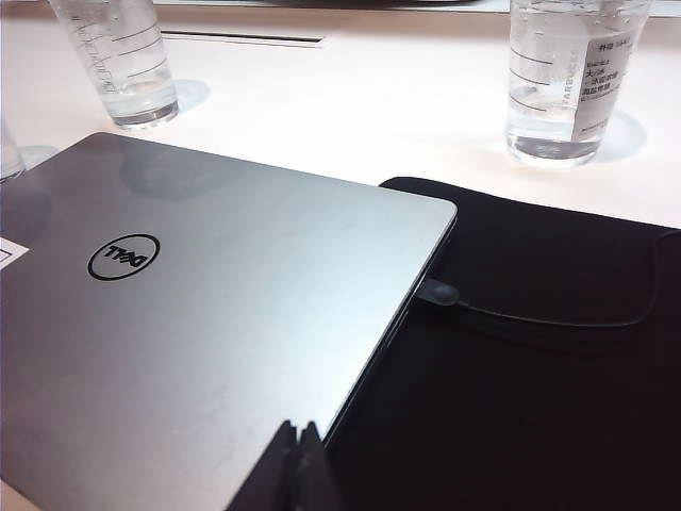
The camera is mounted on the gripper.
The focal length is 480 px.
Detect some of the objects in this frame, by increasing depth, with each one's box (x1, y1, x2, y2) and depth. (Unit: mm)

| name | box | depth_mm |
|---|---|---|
| black desk mat | [330, 178, 681, 511] | 205 |
| silver laptop | [1, 134, 455, 511] | 241 |
| black usb cable | [416, 230, 681, 329] | 243 |
| clear plastic cup | [506, 0, 651, 168] | 295 |
| clear plastic cup | [49, 0, 178, 129] | 413 |
| clear plastic cup | [0, 118, 26, 184] | 428 |

